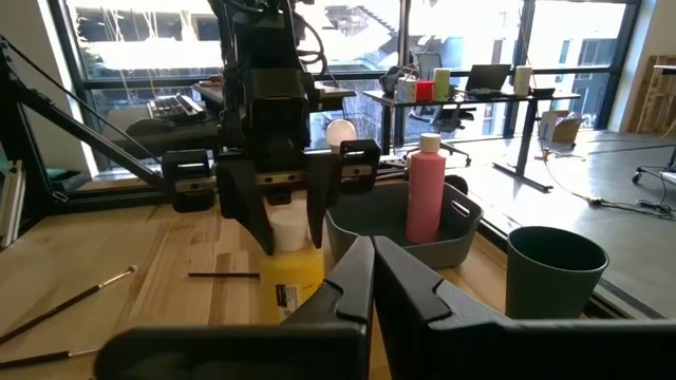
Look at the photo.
(1) Seen by the camera, which item is not farther right, the pink bottle @ 428,162 or the tall yellow squeeze bottle @ 292,269?
Solution: The tall yellow squeeze bottle.
(2) Which direction word would guide someone correctly about where the tall yellow squeeze bottle @ 292,269 is relative to the pink bottle @ 428,162, left or right?
Solution: Left.
(3) A horizontal line sweeps up the photo from the bottom edge. Which of the pink bottle @ 428,162 or the tall yellow squeeze bottle @ 292,269 does it touch first?
Solution: The tall yellow squeeze bottle.
(4) If the photo were read like a map with north at the top, which of the tall yellow squeeze bottle @ 292,269 or the pink bottle @ 428,162 would be further south?
Solution: The tall yellow squeeze bottle.
(5) For a time-of-flight sensor at the lens, would the tall yellow squeeze bottle @ 292,269 or the pink bottle @ 428,162 return its echo earlier? Answer the tall yellow squeeze bottle @ 292,269 or the pink bottle @ 428,162.
Solution: The tall yellow squeeze bottle.
